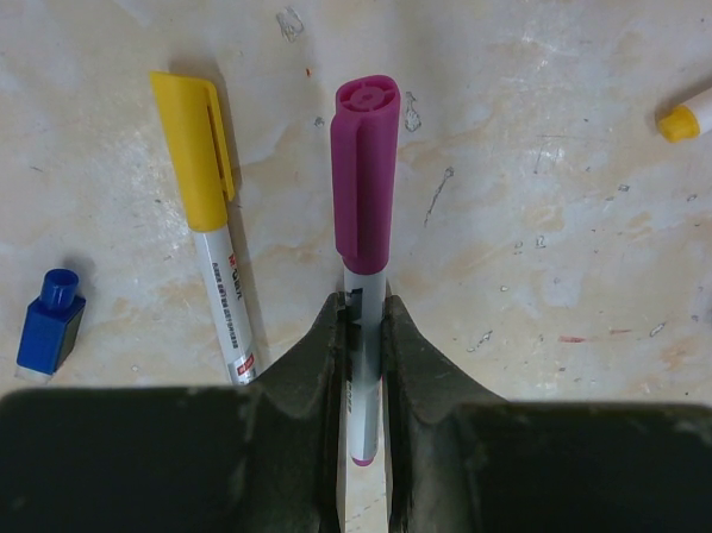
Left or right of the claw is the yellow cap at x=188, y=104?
left

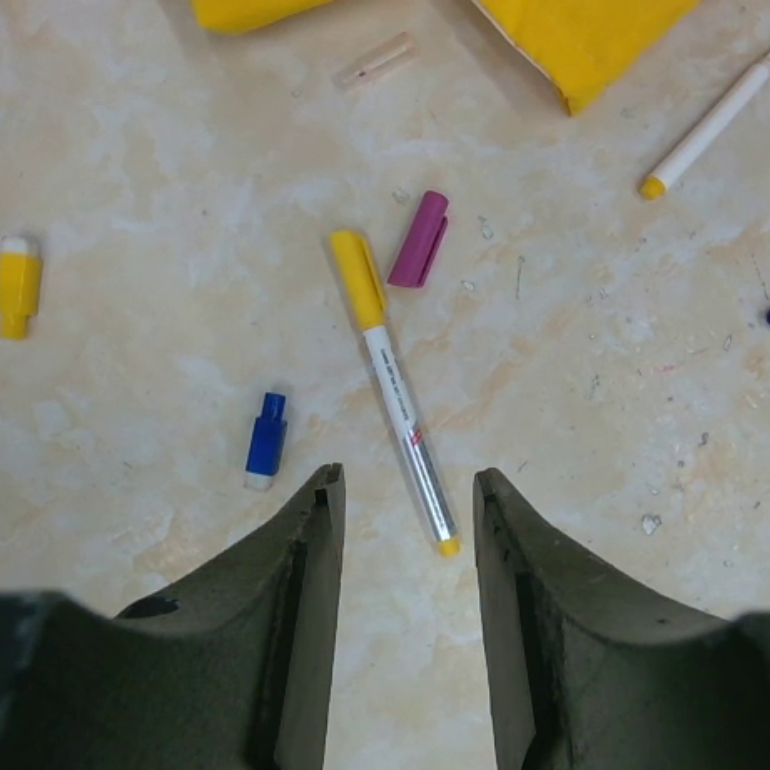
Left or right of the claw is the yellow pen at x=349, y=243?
left

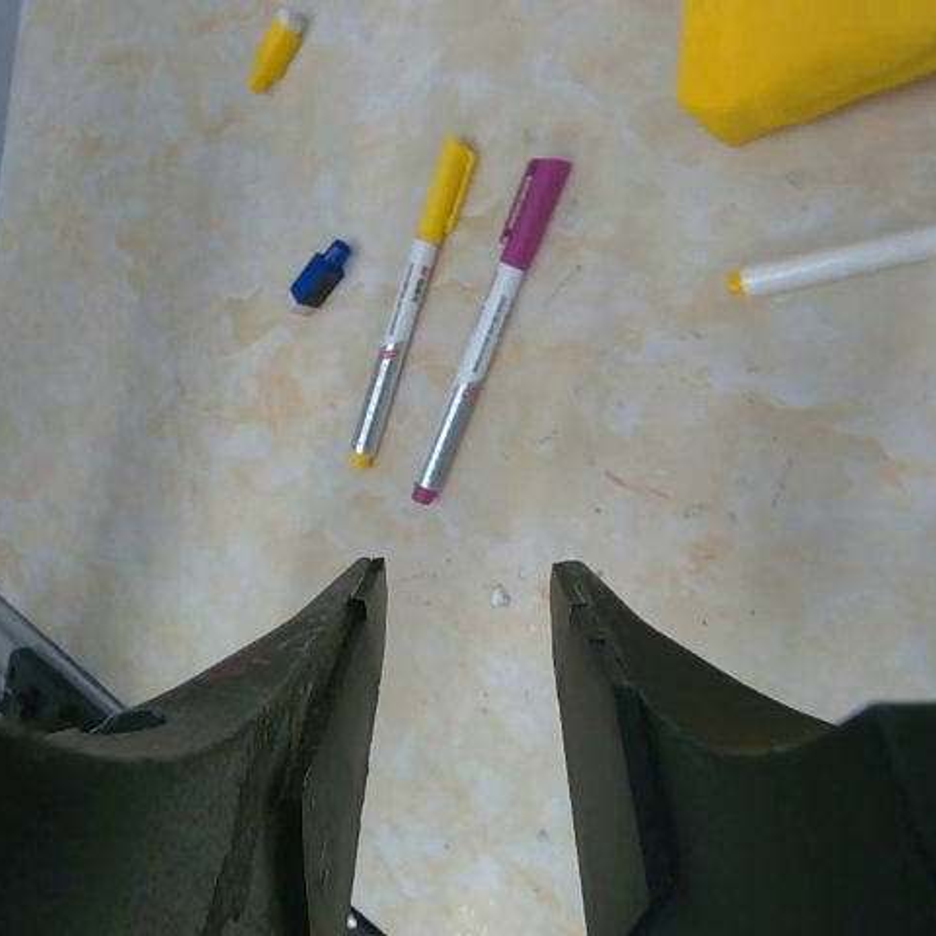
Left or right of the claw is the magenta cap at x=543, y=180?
right

